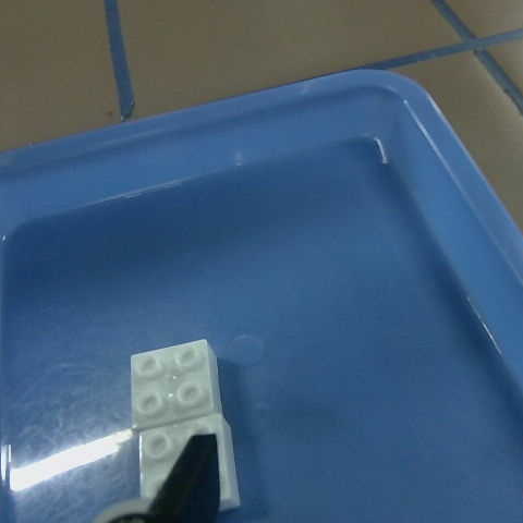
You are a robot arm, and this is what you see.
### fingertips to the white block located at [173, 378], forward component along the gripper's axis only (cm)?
4.5

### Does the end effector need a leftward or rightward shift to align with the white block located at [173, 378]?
left

